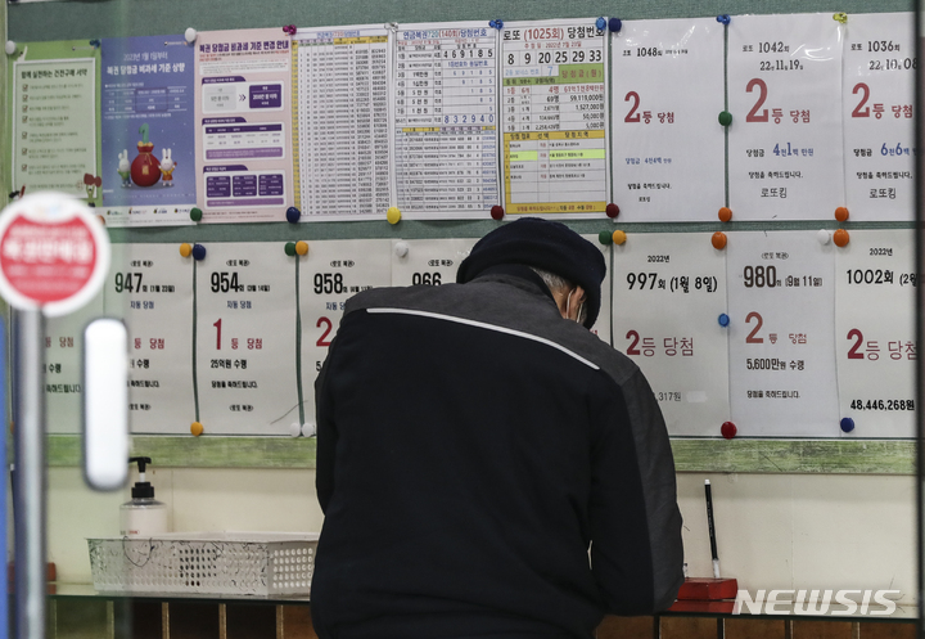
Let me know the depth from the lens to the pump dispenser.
6.7 ft.
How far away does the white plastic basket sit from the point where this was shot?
6.4 ft.
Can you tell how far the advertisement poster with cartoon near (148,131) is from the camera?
7.0 ft.
